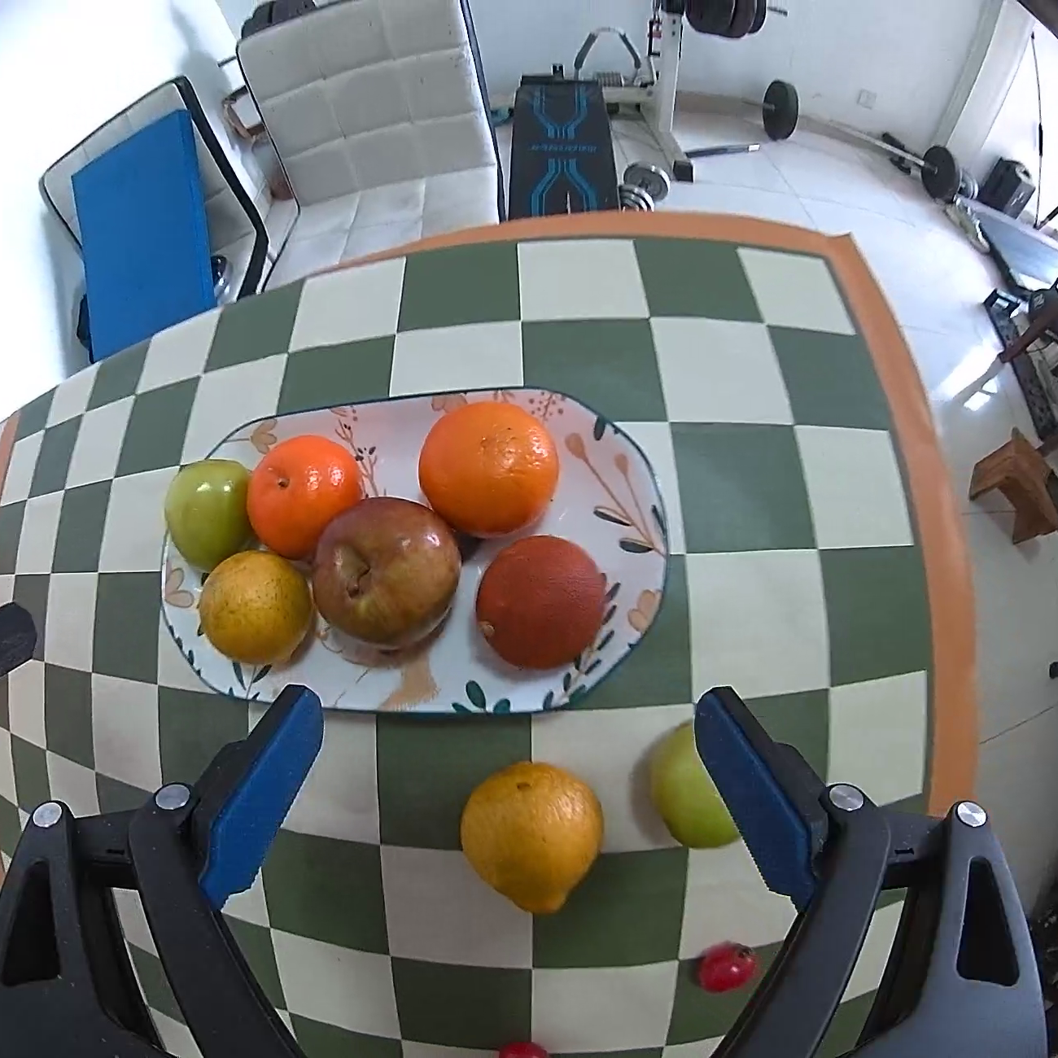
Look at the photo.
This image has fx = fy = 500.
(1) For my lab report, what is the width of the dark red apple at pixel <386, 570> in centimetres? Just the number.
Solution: 6.2
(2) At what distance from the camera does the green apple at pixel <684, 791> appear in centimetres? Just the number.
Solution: 18.4
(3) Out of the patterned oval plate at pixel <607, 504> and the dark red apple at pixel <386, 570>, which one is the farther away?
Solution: patterned oval plate
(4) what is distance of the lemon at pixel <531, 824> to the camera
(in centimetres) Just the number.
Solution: 17.3
